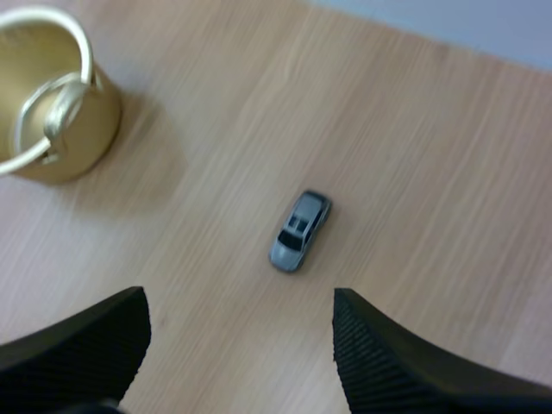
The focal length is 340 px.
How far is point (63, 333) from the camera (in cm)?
7.7
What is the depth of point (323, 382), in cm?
23.8
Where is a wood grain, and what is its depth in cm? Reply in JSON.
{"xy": [260, 101], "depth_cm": 30.8}
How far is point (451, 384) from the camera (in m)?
0.057
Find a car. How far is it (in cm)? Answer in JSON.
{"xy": [307, 217], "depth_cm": 24.9}
